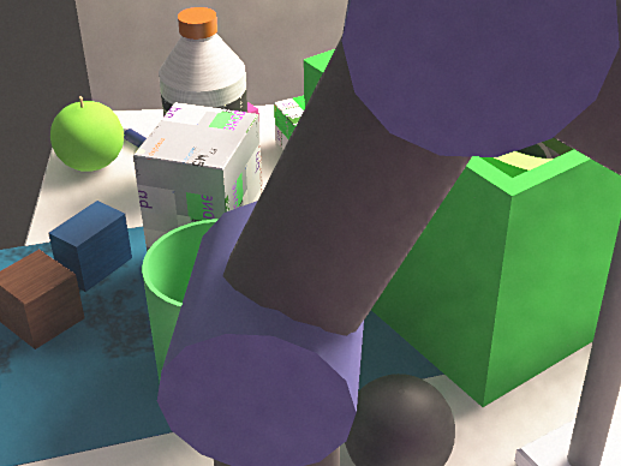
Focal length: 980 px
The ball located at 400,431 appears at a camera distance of 55 centimetres.
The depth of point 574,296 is 64 centimetres.
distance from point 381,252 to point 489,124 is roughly 7 centimetres
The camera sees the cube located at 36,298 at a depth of 67 centimetres.
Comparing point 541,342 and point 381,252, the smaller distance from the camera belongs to point 381,252.
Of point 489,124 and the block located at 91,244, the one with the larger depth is the block located at 91,244.
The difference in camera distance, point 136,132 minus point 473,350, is 28 centimetres.
